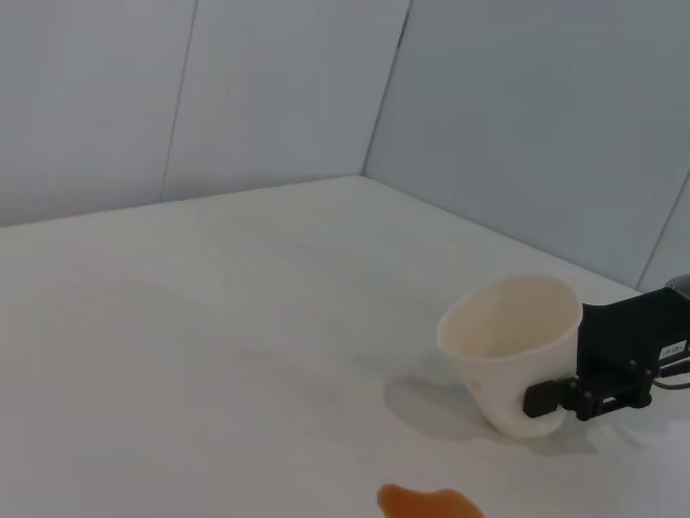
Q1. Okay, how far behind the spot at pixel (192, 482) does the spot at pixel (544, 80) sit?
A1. Subtracting the depth of the spot at pixel (192, 482) from that of the spot at pixel (544, 80) gives 515mm.

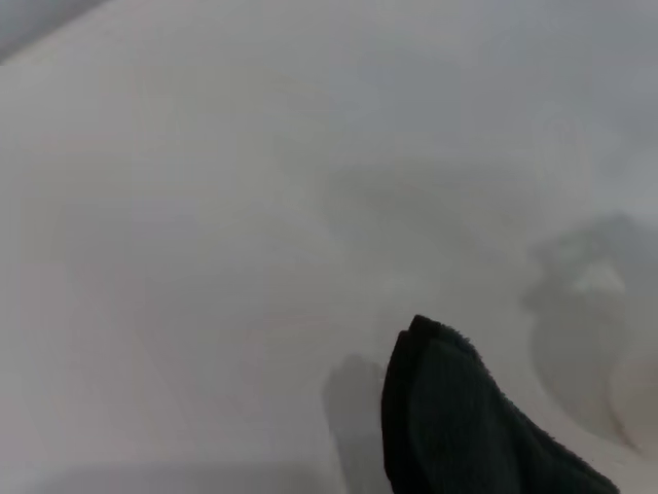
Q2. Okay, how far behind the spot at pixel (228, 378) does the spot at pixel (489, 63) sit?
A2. Subtracting the depth of the spot at pixel (228, 378) from that of the spot at pixel (489, 63) gives 132mm.

